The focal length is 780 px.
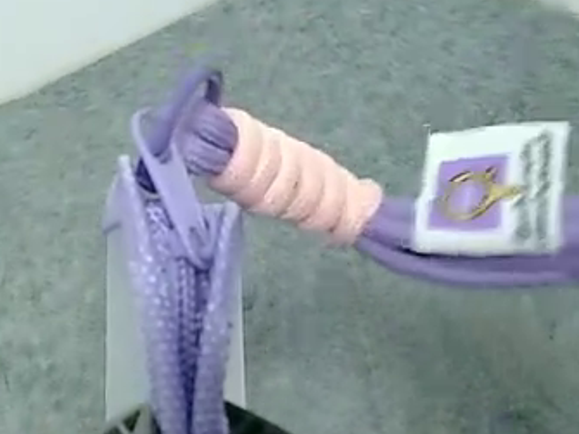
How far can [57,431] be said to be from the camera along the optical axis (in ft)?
1.119

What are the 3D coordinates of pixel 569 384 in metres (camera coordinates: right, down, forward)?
(0.132, 0.080, 0.375)

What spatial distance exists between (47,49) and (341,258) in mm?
265

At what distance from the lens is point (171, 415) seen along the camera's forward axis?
0.115 metres

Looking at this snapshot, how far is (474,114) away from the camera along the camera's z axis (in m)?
0.544

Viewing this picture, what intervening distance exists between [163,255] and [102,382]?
262 millimetres

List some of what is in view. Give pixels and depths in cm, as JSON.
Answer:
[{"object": "purple zipper", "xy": [177, 284], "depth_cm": 11.9}]

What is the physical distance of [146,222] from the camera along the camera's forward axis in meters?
0.123

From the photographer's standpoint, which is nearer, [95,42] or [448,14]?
[95,42]

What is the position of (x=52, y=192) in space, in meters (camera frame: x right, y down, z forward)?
(-0.143, -0.015, 0.467)

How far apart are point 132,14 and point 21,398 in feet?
1.102

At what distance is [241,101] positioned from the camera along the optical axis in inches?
21.52

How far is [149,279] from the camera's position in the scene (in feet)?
0.382

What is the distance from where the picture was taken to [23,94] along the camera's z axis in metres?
0.543

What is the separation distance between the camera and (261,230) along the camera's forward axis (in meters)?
0.449

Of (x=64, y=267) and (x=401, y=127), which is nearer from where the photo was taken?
(x=64, y=267)

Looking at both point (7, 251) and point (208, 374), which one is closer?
point (208, 374)

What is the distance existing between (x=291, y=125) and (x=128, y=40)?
160 millimetres
